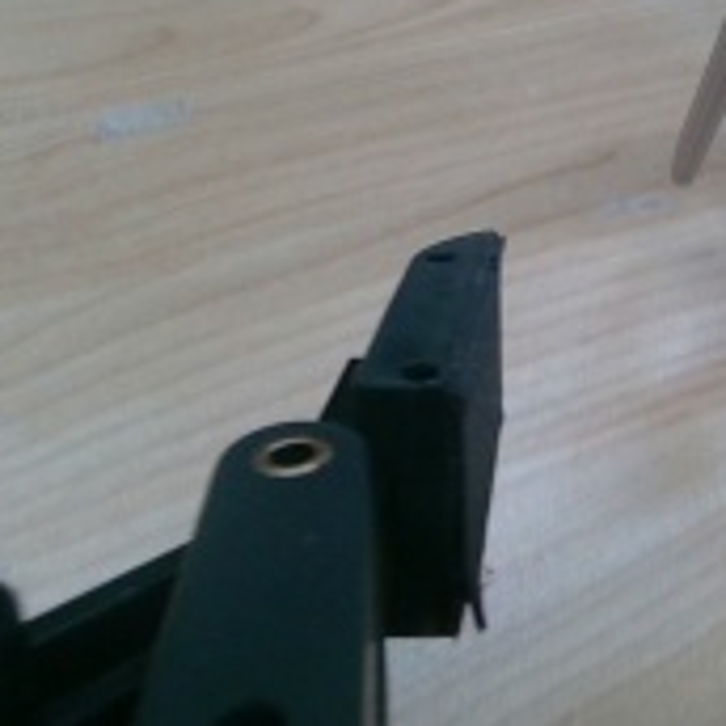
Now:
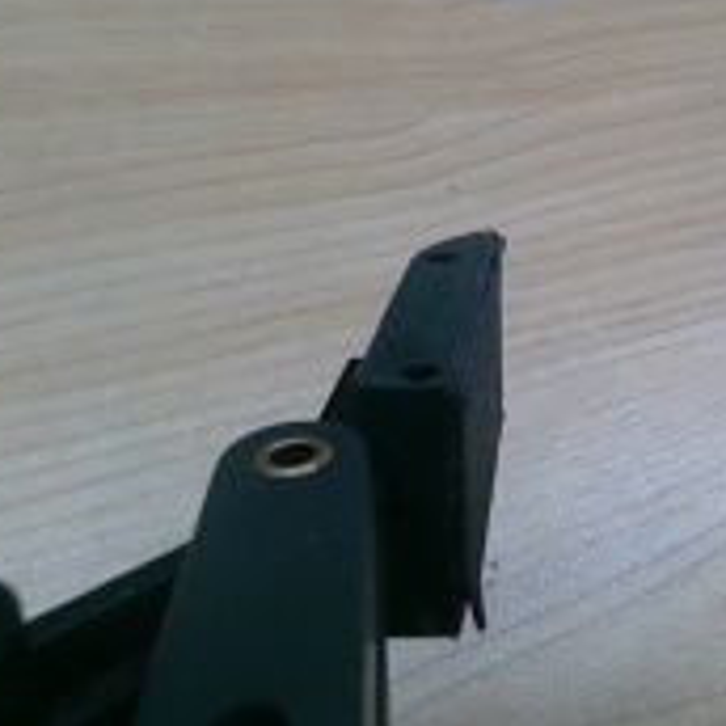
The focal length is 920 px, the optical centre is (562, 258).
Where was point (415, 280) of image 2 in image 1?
on the gripper
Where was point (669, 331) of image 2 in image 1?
hidden
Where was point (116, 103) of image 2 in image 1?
out of view
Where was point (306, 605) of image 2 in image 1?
on the gripper
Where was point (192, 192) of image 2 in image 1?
out of view
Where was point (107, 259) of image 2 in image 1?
out of view
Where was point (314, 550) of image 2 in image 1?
on the gripper
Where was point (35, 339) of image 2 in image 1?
out of view
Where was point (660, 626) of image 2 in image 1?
out of view
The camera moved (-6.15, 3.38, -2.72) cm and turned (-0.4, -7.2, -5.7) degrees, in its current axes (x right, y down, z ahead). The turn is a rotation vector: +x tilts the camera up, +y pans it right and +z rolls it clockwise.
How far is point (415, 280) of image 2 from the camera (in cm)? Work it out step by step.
Match in image 1: it moves with the camera, so can't triangulate
Depth ≈ 9.1 cm
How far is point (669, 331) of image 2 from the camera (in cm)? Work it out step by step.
Match in image 1: hidden, so can't triangulate
Depth ≈ 18.2 cm
